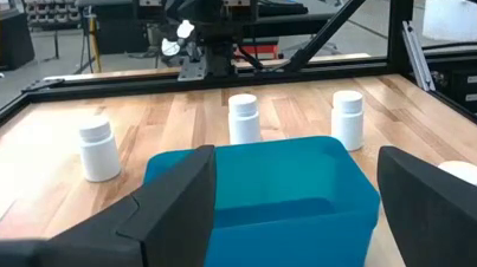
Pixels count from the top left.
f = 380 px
The bottle cap at pixel [243, 103] within 20 inches of the fingers' ends?

yes

